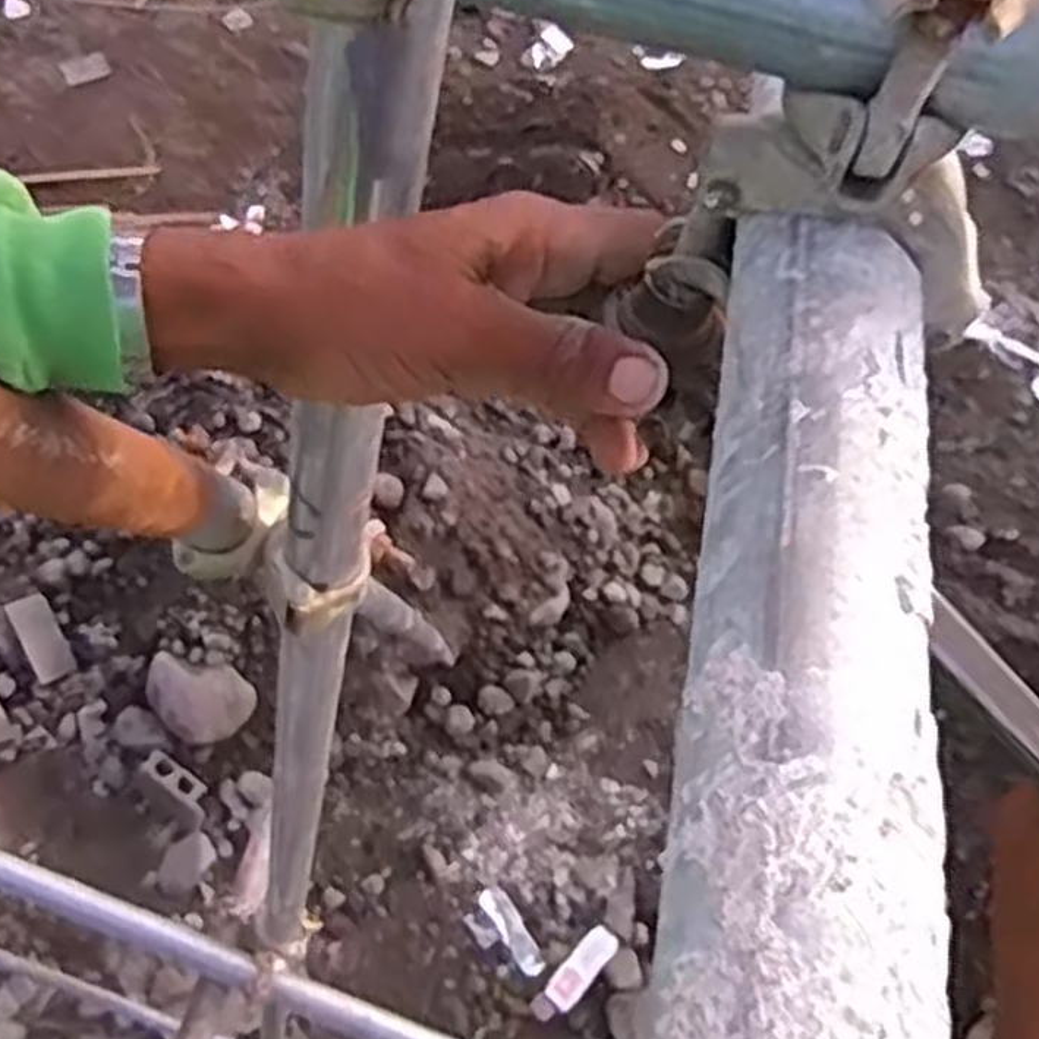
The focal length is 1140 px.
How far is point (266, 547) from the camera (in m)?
0.69
